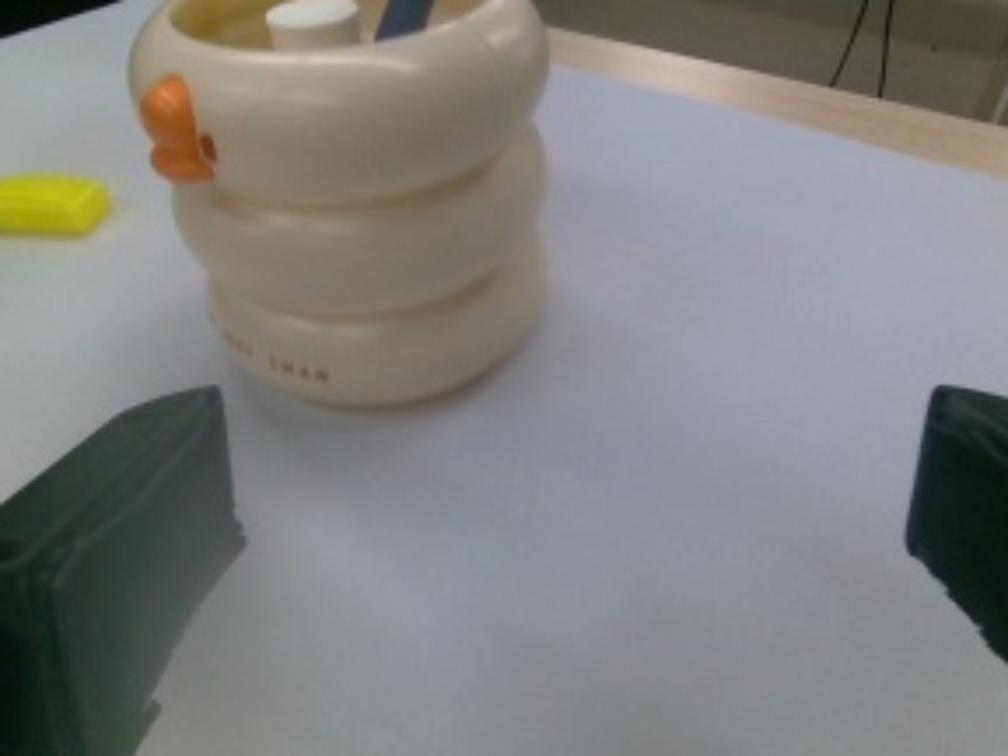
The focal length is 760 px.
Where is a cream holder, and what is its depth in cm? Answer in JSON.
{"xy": [351, 155], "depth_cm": 16.1}
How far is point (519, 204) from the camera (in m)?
0.194
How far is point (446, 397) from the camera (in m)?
0.218
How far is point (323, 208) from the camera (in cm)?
17.2
